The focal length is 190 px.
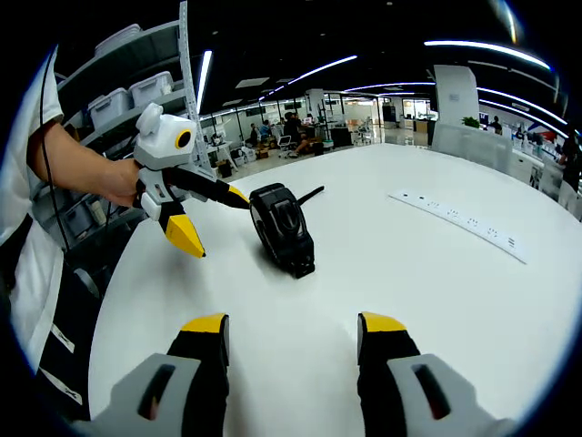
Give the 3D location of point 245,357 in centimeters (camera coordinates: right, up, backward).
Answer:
(-4.1, -11.1, -13.0)

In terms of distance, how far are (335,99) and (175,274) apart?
6.412 meters

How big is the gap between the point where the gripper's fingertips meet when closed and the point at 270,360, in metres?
0.052

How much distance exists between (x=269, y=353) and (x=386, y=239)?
7.51 inches

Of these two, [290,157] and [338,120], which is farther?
[338,120]

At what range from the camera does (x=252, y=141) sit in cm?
528.8

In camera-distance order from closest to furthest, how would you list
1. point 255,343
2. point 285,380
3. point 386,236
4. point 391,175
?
point 285,380 → point 255,343 → point 386,236 → point 391,175

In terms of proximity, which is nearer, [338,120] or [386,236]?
[386,236]

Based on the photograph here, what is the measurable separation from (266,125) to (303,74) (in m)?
1.923

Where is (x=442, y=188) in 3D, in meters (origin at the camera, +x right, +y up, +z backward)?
(0.333, 0.083, -0.334)

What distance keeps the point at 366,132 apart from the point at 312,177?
207.36 inches

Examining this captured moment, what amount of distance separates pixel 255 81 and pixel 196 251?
577.3 centimetres

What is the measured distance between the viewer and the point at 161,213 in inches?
6.21

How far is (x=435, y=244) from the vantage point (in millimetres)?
201

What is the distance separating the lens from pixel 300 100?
16.977 feet

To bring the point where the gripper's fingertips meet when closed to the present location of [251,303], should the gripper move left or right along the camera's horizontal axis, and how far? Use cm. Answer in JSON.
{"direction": "left", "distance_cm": 4.8}

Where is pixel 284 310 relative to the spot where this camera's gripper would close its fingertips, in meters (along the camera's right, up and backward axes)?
(-0.014, -0.020, -0.044)

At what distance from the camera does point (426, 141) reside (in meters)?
3.832

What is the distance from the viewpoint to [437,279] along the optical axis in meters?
0.156

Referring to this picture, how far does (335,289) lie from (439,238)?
0.167 metres

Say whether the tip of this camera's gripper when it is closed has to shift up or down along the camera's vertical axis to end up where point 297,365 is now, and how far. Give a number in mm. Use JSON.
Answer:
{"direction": "down", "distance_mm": 47}

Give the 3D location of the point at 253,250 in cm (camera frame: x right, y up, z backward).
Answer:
(-5.7, -3.6, -26.1)

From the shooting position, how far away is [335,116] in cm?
497.4

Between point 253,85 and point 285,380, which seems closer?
point 285,380

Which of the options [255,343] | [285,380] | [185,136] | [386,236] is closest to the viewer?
[285,380]

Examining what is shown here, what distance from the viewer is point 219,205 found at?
44.7cm

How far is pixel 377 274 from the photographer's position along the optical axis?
7.30 inches
